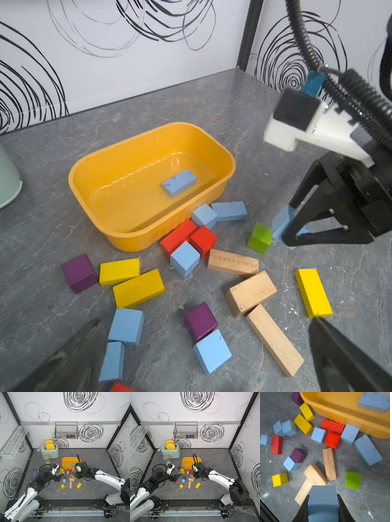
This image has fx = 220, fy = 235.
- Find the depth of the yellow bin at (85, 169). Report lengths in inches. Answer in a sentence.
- The yellow bin at (85, 169) lies at roughly 13.3 inches from the camera.
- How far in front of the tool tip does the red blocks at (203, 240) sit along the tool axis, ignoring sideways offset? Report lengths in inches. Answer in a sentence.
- Along the tool axis, the red blocks at (203, 240) sit beyond the tool tip by 7.8 inches.
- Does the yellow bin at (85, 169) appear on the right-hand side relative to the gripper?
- No.
